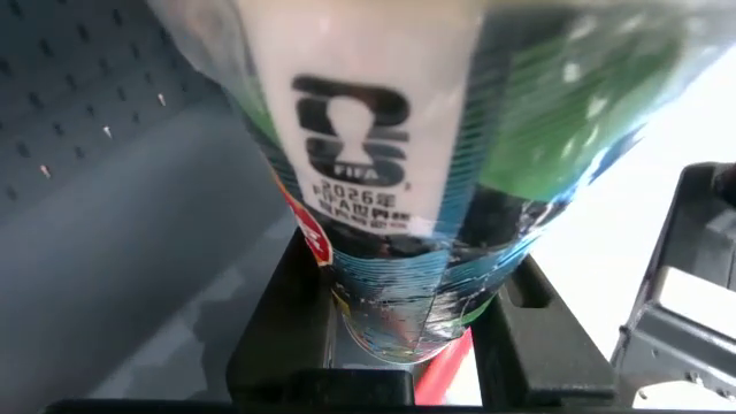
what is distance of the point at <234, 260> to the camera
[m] 0.261
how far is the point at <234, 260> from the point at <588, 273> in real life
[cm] 37.9
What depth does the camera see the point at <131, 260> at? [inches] 10.0
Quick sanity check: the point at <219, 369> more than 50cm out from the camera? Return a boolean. False
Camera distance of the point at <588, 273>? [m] 0.423
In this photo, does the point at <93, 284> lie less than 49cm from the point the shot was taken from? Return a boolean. True
